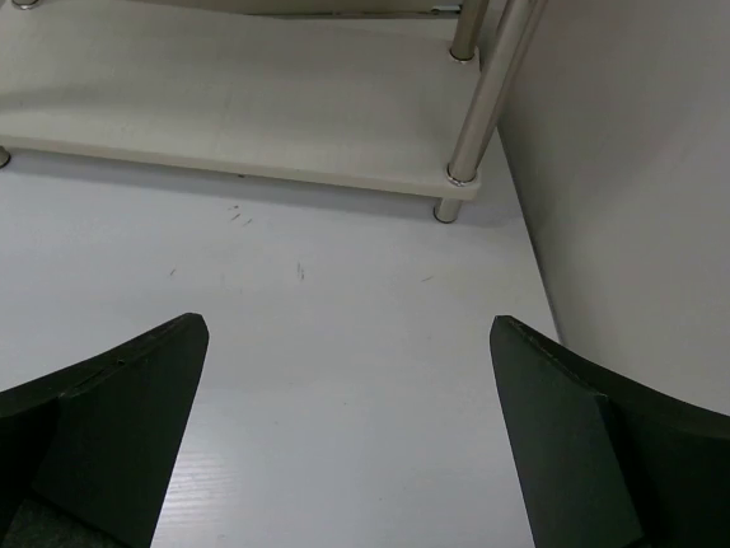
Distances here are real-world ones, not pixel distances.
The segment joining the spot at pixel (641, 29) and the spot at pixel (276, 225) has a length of 13.6 in.
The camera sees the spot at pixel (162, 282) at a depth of 17.9 in.
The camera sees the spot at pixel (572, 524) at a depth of 3.6 in.
